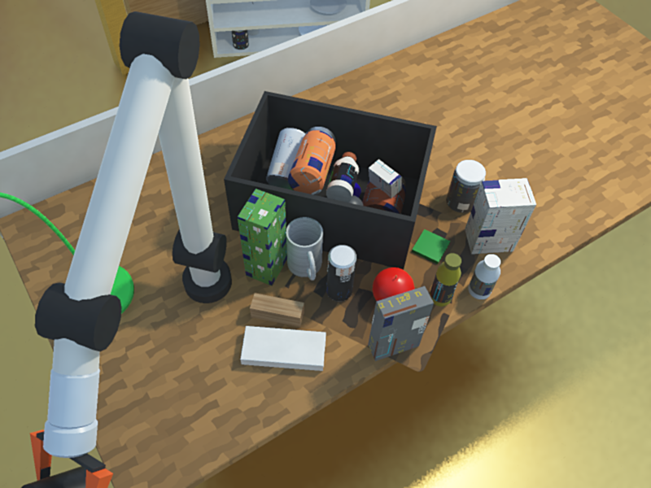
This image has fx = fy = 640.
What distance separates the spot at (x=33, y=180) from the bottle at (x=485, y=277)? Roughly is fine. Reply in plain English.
Taking depth into account, the spot at (x=33, y=180) and the bottle at (x=485, y=277) are 1.0 m apart.
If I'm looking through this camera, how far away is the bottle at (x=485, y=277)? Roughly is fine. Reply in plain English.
Relative to the camera, the bottle at (x=485, y=277) sits at a depth of 1.2 m.
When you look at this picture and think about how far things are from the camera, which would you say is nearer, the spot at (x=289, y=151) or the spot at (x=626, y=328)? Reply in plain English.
Of the two, the spot at (x=289, y=151) and the spot at (x=626, y=328), the one nearest the camera is the spot at (x=289, y=151).
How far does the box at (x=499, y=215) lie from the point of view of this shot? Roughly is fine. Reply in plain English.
From the look of it, the box at (x=499, y=215) is 1.3 m from the camera.
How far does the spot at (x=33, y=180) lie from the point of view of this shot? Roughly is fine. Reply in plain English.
The spot at (x=33, y=180) lies at roughly 1.4 m from the camera.
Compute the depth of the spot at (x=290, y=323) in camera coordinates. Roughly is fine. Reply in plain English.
The spot at (x=290, y=323) has a depth from the camera of 1.3 m.
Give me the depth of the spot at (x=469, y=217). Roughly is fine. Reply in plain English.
The depth of the spot at (x=469, y=217) is 1.4 m.
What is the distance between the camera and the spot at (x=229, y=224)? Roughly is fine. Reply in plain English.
The spot at (x=229, y=224) has a depth from the camera of 1.4 m.
